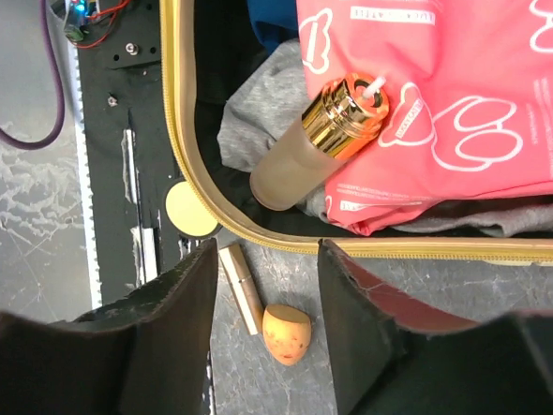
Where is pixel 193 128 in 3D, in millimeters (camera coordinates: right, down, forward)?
(-51, -49, 226)

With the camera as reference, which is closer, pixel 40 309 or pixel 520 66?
pixel 520 66

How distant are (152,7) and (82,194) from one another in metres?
0.19

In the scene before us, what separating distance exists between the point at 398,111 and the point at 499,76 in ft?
0.17

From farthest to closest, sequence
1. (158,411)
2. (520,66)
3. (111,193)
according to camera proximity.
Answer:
(111,193) → (520,66) → (158,411)

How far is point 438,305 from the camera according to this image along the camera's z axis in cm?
29.5

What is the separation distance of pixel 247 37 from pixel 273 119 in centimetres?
10.2

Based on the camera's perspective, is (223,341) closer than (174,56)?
No

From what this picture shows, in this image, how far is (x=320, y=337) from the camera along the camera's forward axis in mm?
321

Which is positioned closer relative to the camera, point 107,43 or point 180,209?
point 180,209

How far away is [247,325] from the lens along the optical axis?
0.32 meters

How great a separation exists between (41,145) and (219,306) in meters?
0.22

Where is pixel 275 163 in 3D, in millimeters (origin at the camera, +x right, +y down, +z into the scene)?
(-1, -25, 211)

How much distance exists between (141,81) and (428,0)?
26.3 cm

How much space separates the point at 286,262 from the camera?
32.4cm

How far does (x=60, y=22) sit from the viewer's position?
36.5 cm

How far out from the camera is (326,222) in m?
0.23

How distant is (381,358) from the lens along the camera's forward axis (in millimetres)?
66

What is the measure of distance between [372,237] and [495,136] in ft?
0.26

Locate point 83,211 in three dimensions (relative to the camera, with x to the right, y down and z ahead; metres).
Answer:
(-0.197, 0.004, 0.370)

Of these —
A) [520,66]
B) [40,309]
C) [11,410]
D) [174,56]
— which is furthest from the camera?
[40,309]

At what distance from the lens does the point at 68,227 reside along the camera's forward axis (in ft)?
1.23

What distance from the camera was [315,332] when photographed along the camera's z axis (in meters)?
0.32
